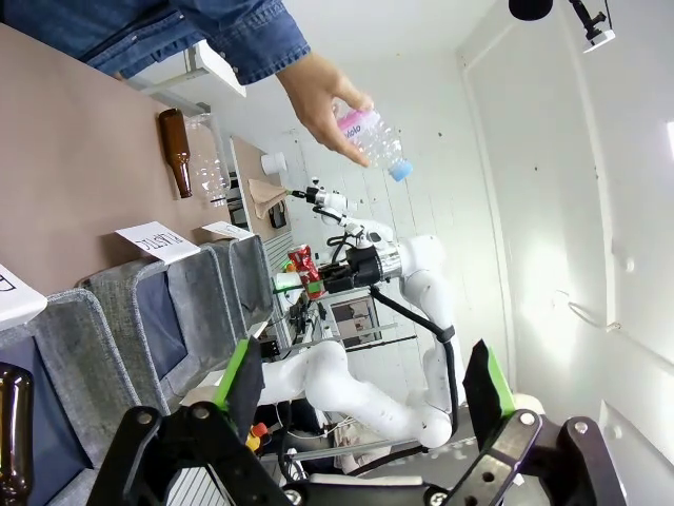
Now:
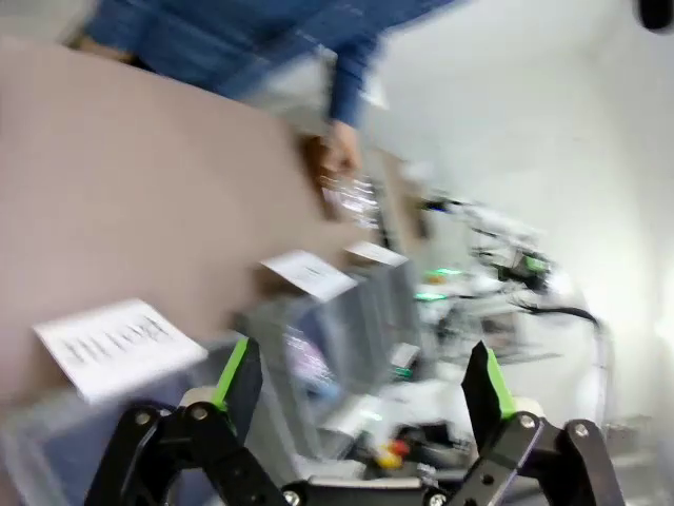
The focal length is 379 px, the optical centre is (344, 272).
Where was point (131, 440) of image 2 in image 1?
on the gripper
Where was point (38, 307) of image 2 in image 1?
out of view
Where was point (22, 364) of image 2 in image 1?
out of view
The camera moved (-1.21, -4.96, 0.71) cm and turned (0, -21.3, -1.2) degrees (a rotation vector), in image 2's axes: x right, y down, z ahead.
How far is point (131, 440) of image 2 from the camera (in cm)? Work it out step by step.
In image 1: it moves with the camera, so can't triangulate
Depth ≈ 8.5 cm
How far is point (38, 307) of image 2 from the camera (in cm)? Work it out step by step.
In image 1: out of view, so can't triangulate
Depth ≈ 24.6 cm
